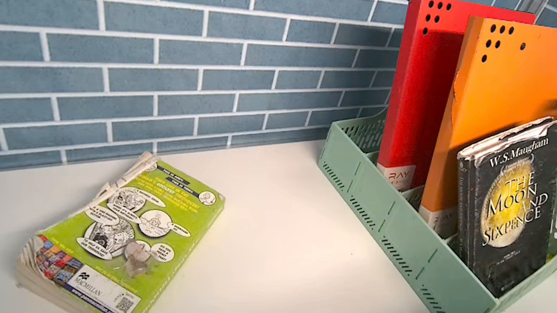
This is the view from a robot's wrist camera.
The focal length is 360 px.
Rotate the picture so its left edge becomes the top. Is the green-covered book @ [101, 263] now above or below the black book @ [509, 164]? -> Above
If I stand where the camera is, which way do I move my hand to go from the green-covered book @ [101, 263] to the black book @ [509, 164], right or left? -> Right
